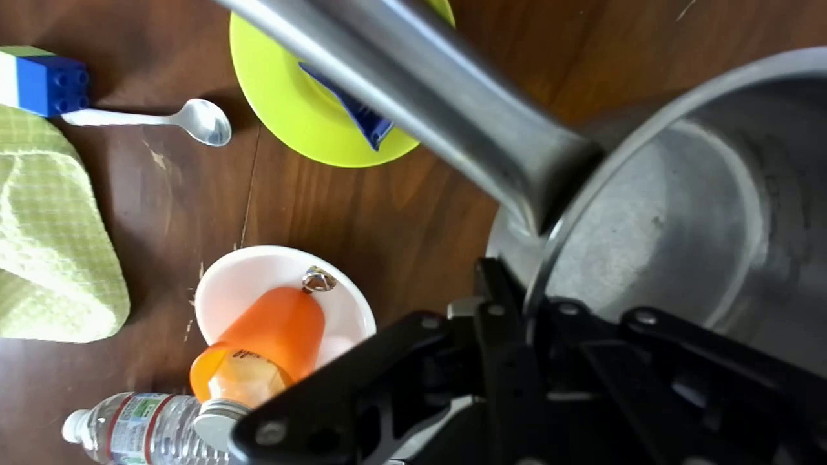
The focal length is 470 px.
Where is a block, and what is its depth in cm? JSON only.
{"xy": [44, 78], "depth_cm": 28.6}
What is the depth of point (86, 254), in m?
0.370
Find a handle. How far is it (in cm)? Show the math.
Location: (90, 117)
Opposite edges: (62, 117), (169, 117)
Size in the image = 169 - 62 = 107 px
Physical size: about 7.8 cm
Depth = focal length * physical size / size in the image = 470 * 7.8 / 107 = 34.3 cm
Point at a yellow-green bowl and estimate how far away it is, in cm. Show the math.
Location: (300, 110)
Opposite edges: (232, 59), (381, 163)
Size in the image = sqrt((381 - 232)^2 + (163 - 59)^2) = 182 px
Physical size: about 9.7 cm
Depth = focal length * physical size / size in the image = 470 * 9.7 / 182 = 25.0 cm
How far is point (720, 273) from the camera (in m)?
0.210
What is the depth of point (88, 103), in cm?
32.8
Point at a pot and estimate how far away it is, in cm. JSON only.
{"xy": [661, 215], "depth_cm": 20.5}
